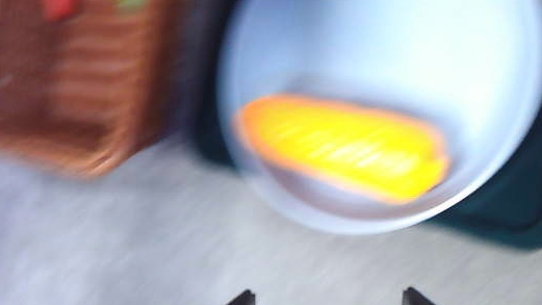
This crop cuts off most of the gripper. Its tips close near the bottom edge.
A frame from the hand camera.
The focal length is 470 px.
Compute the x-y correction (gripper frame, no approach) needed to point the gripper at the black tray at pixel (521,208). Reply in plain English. The in-plane displacement from the gripper axis to the black tray at pixel (521,208) amounts to 10.7 centimeters to the right and 3.2 centimeters down.
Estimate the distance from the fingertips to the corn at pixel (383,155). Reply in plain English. The gap is 14.2 centimeters.
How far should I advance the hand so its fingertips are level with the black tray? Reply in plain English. 13.6 centimeters in the pointing direction.
